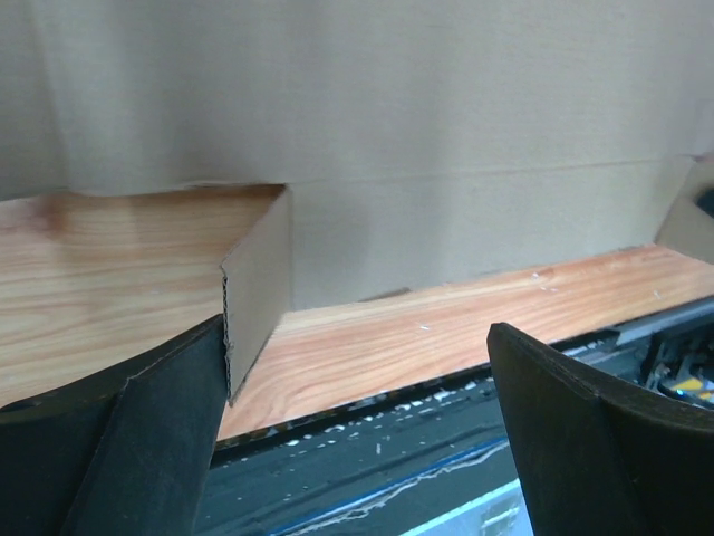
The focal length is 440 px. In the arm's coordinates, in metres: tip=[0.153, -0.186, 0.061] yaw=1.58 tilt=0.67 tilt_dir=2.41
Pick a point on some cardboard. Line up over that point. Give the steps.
Cardboard: at (257, 267)
Spot straight below the gripper: (309, 273)
Offset right in the image ≈ -0.029 m
Offset up in the image ≈ 0.018 m
Image right, in the arm's axes = (cos(yaw), sin(yaw)) = (cos(1.58), sin(1.58)) = (-0.009, 1.000)
Image up, in the arm's axes = (-sin(yaw), cos(yaw)) = (-1.000, -0.009)
Move = offset right * image right + offset up * image up = -0.029 * (-0.009, 1.000) + 0.018 * (-1.000, -0.009) = (-0.018, -0.029) m
Goal = tip + move = (0.153, -0.186) + (-0.018, -0.029) = (0.135, -0.215) m
Length of the move = sqrt((-0.018)^2 + (-0.029)^2) = 0.034 m
Lined up before the move (within 0.02 m)? 0.034 >= 0.02, so no
